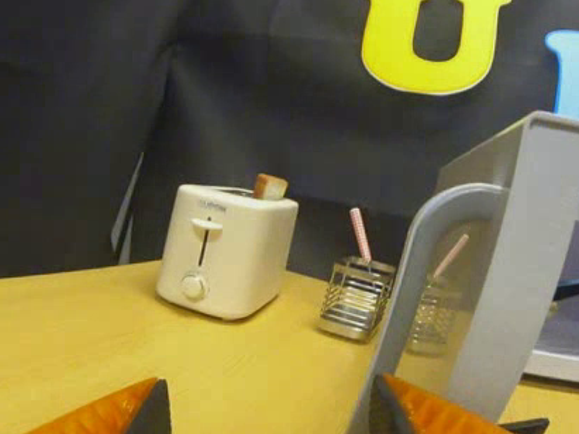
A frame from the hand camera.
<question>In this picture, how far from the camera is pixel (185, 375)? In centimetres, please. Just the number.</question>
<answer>36.5</answer>
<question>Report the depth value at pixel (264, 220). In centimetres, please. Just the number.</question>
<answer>50.0</answer>
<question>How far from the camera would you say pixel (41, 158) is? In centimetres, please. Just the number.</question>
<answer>74.3</answer>
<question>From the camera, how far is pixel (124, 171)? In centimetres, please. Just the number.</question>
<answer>93.6</answer>
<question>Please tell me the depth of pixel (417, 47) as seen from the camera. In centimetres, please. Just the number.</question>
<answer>82.4</answer>
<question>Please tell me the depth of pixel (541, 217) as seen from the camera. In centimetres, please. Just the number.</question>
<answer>14.6</answer>
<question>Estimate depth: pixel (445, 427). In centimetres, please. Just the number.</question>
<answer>11.0</answer>
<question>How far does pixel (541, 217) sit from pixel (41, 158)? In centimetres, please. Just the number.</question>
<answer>81.2</answer>
